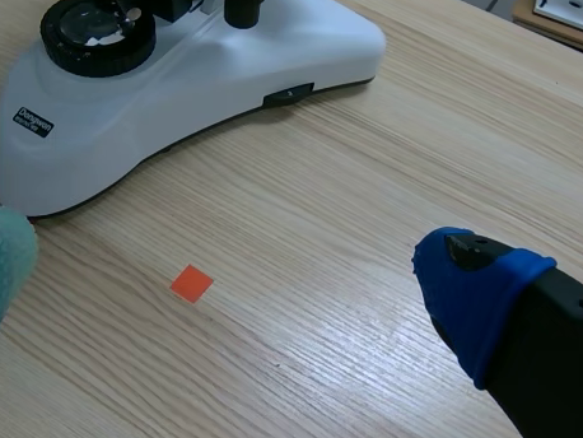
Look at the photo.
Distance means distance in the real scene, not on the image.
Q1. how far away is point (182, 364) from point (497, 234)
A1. 23.4 centimeters.

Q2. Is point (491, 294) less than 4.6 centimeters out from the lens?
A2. No.

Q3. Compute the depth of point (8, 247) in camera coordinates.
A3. 10.0 centimeters.

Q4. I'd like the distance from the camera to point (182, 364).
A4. 27.5 centimeters.

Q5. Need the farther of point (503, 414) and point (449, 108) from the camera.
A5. Point (449, 108).

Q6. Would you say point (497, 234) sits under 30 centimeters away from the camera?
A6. No.

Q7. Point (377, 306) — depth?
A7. 31.5 centimeters.

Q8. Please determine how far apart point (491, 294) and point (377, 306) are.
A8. 22.6 centimeters.

